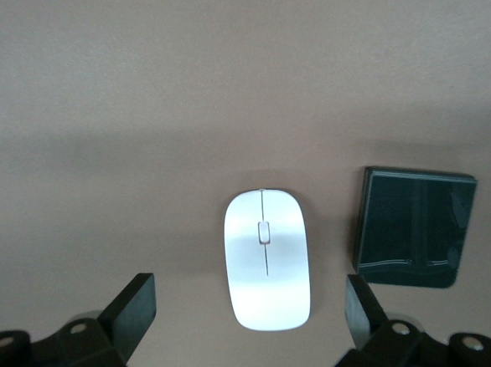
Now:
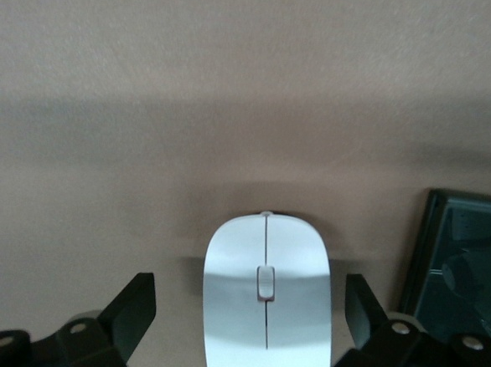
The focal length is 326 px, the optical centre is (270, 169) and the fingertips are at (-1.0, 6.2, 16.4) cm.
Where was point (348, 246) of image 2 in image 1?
[315, 208]
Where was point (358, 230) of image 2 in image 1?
[321, 197]
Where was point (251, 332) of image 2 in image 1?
[256, 265]
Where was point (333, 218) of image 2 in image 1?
[305, 190]
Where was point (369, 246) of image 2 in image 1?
[330, 208]
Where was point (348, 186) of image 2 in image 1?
[313, 168]
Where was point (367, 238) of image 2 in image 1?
[328, 202]
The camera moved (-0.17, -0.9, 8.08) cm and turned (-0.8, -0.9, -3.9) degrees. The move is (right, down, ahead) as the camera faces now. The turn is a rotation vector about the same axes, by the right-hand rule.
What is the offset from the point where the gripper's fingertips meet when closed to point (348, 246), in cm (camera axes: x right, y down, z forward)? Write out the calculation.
In image 1: (315, 208)
Lens distortion: small
Without the rotation = (315, 208) rotated by (0.8, 0.9, 3.9) degrees = (318, 207)
Parallax in y = 207 − 246 = -39 px
Pixels from centre = 207 − 169 = 38 px
Depth = (focal length × move down − pixels from centre × move ahead) / parallax = (326 × (-0.9) − 38 × 8.08) / (-39) = (-293.4 − 307.04) / (-39) = -600.44 / (-39) = 15.4 cm
Right of the camera = (x − centre x) × depth / focal length = (348 − 270) × 15.4 / 326 = 3.7 cm
Down from the camera = (y − centre y) × depth / focal length = (246 − 169) × 15.4 / 326 = 3.6 cm
From the fingertips = (right, down, depth) − fingertips = (3.7, 3.6, 15.4) − (-1.0, 6.2, 16.4) = (4.7, -2.6, -1.0) cm
Between the fingers? no
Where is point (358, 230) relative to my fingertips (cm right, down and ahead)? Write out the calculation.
In image 1: (321, 197)
Lens distortion: small
Without the rotation = (321, 197) rotated by (0.8, 0.9, 3.9) degrees = (324, 196)
Parallax in x = 324 − 358 = -34 px
Pixels from centre = 324 − 270 = 54 px
Depth = (focal length × move right − pixels from centre × move ahead) / parallax = (326 × (-0.17) − 54 × 8.08) / (-34) = (-55.42 − 436.32) / (-34) = -491.74 / (-34) = 14.5 cm
Right of the camera = (x − centre x) × depth / focal length = (358 − 270) × 14.5 / 326 = 3.9 cm
Down from the camera = (y − centre y) × depth / focal length = (230 − 169) × 14.5 / 326 = 2.7 cm
From the fingertips = (right, down, depth) − fingertips = (3.9, 2.7, 14.5) − (-1.0, 6.2, 16.4) = (4.9, -3.5, -1.9) cm
Between the fingers? no
